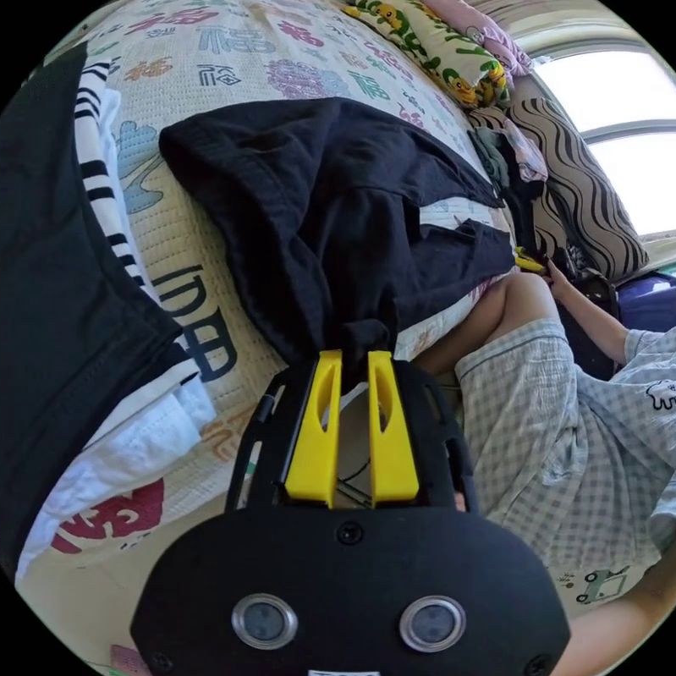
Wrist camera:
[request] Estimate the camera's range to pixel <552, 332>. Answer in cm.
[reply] About 27.3 centimetres.
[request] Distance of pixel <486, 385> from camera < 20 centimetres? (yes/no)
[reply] No.
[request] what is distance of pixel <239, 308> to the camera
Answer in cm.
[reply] About 15.7 centimetres.
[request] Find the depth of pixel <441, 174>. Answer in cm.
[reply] About 33.8 centimetres.
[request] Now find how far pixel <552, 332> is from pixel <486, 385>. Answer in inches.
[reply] About 5.5 inches.
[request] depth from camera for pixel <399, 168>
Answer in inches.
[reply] About 10.0 inches.
